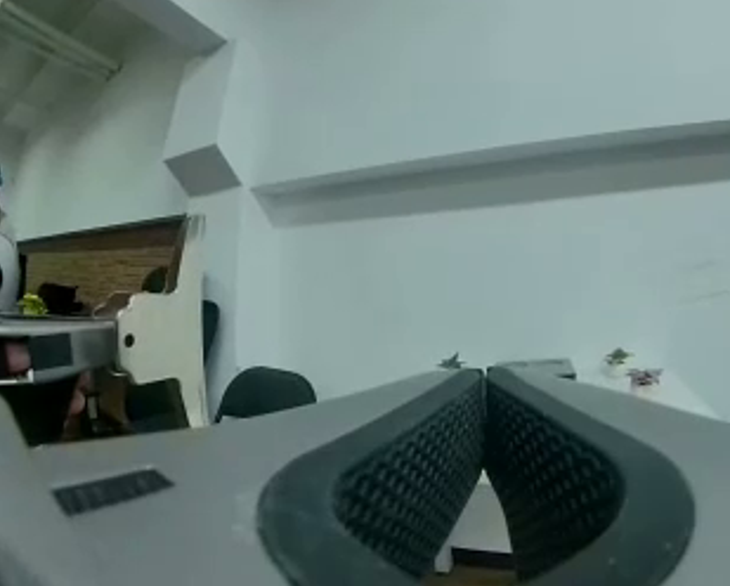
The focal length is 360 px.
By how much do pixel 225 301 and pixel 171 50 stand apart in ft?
6.437

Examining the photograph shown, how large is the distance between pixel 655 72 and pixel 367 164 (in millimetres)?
997

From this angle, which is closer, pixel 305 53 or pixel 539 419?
pixel 539 419

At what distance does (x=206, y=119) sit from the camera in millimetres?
1423

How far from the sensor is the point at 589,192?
93.1cm

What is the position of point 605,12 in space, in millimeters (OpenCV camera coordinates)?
(722, -878, 713)

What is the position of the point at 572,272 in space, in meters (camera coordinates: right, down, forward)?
(0.633, -0.037, 0.983)

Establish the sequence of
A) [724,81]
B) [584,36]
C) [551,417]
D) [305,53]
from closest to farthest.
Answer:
[551,417]
[724,81]
[584,36]
[305,53]

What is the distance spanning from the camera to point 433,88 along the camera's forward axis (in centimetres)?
105.0

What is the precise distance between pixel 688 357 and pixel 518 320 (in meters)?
0.555

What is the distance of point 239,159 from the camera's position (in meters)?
1.455

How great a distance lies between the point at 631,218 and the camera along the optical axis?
2.842ft

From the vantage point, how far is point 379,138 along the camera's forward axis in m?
1.163

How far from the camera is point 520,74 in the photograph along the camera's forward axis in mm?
885

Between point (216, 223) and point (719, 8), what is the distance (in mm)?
2109

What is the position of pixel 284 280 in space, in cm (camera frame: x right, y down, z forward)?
(-34.4, -5.0, 160.4)

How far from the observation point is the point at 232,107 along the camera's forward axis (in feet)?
4.573

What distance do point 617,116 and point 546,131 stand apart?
21.9 cm

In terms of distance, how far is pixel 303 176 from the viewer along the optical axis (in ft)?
4.409

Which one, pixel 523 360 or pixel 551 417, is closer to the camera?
pixel 551 417

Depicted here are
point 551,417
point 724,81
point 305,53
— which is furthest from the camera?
point 305,53

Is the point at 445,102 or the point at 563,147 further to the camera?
the point at 445,102

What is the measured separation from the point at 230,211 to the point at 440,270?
921mm
